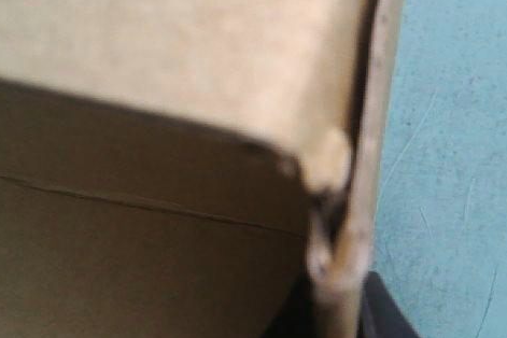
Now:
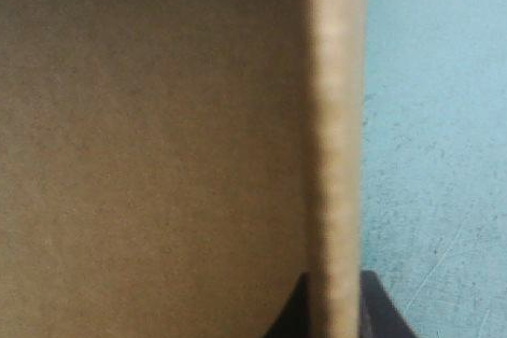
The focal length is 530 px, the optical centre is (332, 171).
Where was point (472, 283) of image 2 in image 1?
[453, 152]
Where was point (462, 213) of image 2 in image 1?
[434, 80]
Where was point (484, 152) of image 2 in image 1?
[451, 14]
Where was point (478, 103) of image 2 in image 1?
out of view
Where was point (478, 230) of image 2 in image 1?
[454, 96]
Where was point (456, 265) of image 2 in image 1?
[434, 135]
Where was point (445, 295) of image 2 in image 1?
[424, 168]
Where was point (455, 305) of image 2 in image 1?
[437, 177]
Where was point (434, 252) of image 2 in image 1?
[407, 124]
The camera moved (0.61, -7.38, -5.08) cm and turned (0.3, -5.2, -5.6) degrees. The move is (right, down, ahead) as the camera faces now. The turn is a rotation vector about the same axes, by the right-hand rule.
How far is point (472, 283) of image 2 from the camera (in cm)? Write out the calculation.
Match in image 1: (453, 152)
Lens distortion: small
Corrected for the turn = (453, 152) rotated by (-0.3, 5.2, 5.6) degrees = (506, 169)
Disparity in y = 169 - 283 = -114 px
Pixels from centre = 169 - 171 = -2 px
Depth = (focal length · move down - pixels from centre · move ahead) / disparity = (530 · (-7.38) - (-2) · (-5.08)) / (-114) = (-3911.4 - 10.16) / (-114) = -3921.56 / (-114) = 34.4 cm
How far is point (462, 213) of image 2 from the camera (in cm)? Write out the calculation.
Match in image 1: (434, 80)
Lens distortion: small
Corrected for the turn = (434, 80) rotated by (-0.3, 5.2, 5.6) degrees = (493, 94)
Disparity in y = 94 - 213 = -119 px
Pixels from centre = 94 - 171 = -77 px
Depth = (focal length · move down - pixels from centre · move ahead) / disparity = (530 · (-7.38) - (-77) · (-5.08)) / (-119) = (-3911.4 - 391.16) / (-119) = -4302.56 / (-119) = 36.2 cm
